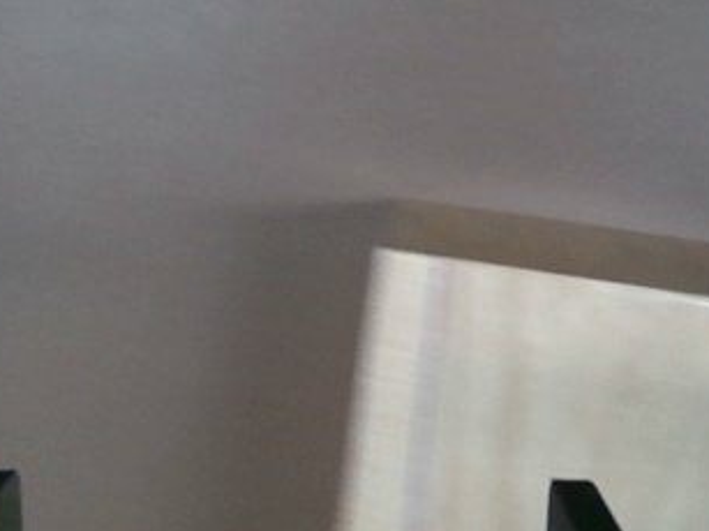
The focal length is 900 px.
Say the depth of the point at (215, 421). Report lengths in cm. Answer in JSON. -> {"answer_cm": 67.1}
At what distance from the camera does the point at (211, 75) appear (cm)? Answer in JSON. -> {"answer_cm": 62.5}
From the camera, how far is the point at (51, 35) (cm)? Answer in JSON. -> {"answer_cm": 63.2}
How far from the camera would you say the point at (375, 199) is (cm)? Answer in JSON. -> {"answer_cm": 62.9}
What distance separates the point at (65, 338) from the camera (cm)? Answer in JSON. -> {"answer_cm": 67.2}
